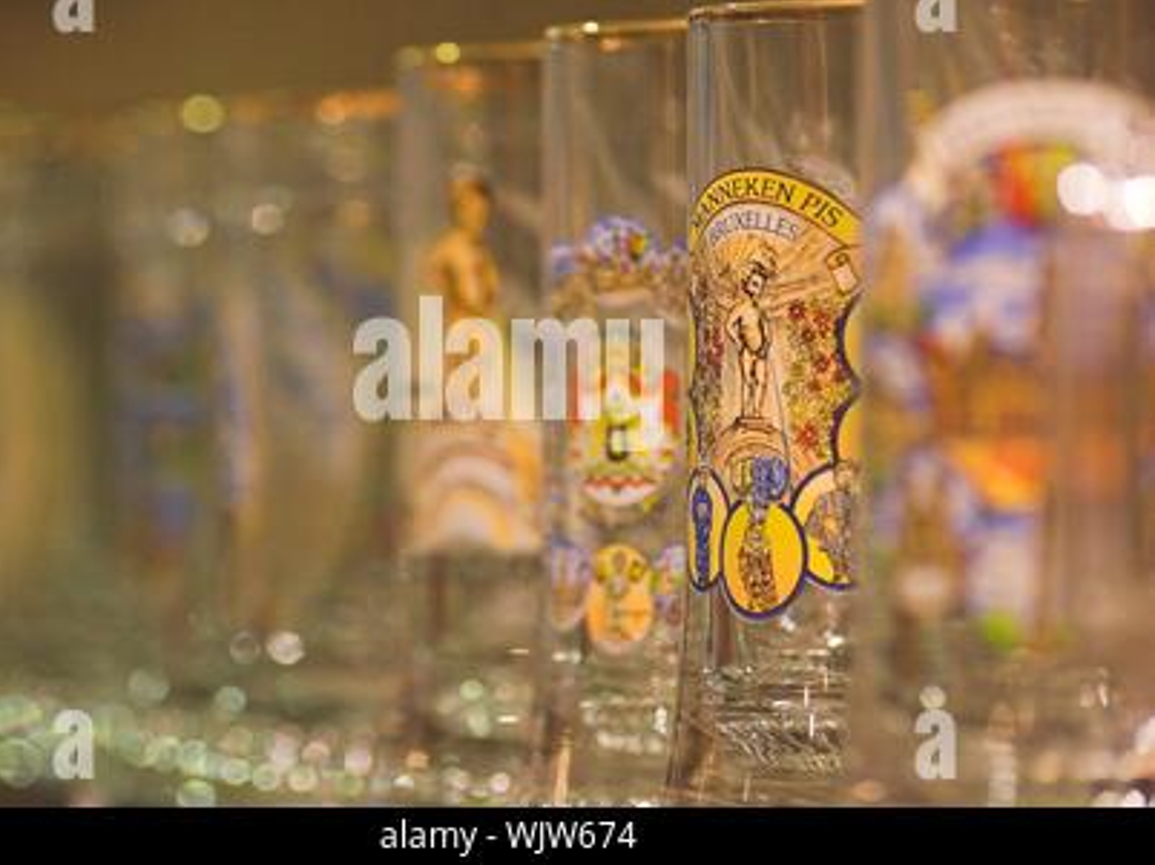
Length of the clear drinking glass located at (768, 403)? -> 10.2 centimetres
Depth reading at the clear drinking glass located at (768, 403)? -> 56.7 centimetres
